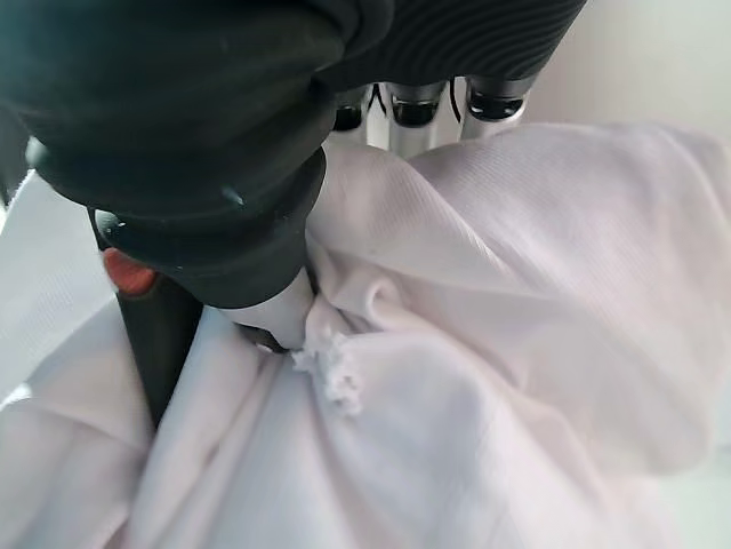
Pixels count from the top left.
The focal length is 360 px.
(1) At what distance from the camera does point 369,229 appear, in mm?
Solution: 82 mm
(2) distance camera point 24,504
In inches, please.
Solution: 3.0 in
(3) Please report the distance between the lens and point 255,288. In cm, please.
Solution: 6.8 cm
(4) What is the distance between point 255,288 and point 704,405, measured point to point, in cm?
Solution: 10.8 cm
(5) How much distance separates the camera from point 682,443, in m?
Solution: 0.088 m
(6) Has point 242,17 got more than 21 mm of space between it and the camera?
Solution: yes
